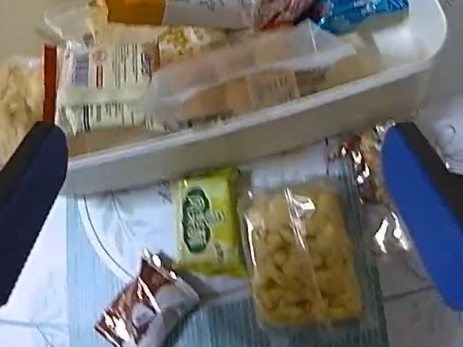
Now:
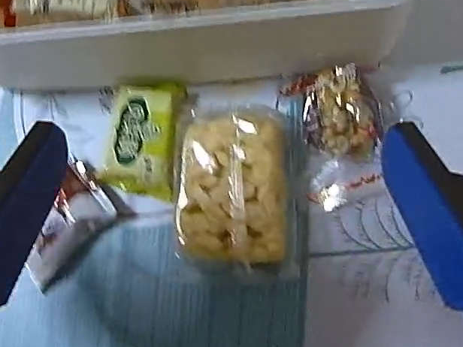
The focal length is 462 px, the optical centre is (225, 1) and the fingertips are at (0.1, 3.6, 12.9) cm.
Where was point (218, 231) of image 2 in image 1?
[297, 300]
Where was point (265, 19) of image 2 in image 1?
[300, 111]
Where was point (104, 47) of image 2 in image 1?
[154, 157]
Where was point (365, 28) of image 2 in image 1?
[398, 89]
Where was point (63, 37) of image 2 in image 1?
[113, 159]
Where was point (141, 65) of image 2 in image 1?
[191, 160]
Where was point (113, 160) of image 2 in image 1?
[186, 250]
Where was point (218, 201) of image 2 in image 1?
[291, 274]
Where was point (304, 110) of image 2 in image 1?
[354, 172]
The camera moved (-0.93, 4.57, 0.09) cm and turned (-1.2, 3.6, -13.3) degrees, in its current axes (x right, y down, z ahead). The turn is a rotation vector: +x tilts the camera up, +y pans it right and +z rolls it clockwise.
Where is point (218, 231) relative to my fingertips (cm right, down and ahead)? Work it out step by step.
In image 1: (297, 300)
Lens distortion: too large to triangulate
Depth ≈ 21.9 cm
Right of the camera ≈ -0.3 cm
Down from the camera ≈ 12.0 cm
Offset = (right, down, depth) - fingertips = (-0.3, 12.0, 21.9) - (0.1, 3.6, 12.9) = (-0.4, 8.4, 9.0) cm
Would closing now pinch that exact spot? no
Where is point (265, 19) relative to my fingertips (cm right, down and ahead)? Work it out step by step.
In image 1: (300, 111)
Lens distortion: small
With the camera's turn undone = (300, 111) rotated by (1.2, -3.6, 13.3) degrees = (245, 111)
Disparity in y = 111 - 19 = 92 px
Pixels from centre = 111 - 1 = 110 px
Depth = (focal length · move down - pixels from centre · move ahead) / disparity = (462 · 4.57 - 110 · 0.09) / 92 = (2111.34 - 9.9) / 92 = 2101.44 / 92 = 22.8 cm
Right of the camera = (x - centre x) · depth / focal length = (265 - 225) · 22.8 / 462 = 2.0 cm
Down from the camera = (y - centre y) · depth / focal length = (19 - 1) · 22.8 / 462 = 0.9 cm
Offset = (right, down, depth) - fingertips = (2.0, 0.9, 22.8) - (0.1, 3.6, 12.9) = (1.9, -2.7, 9.9) cm
Would closing now pinch that exact spot? no
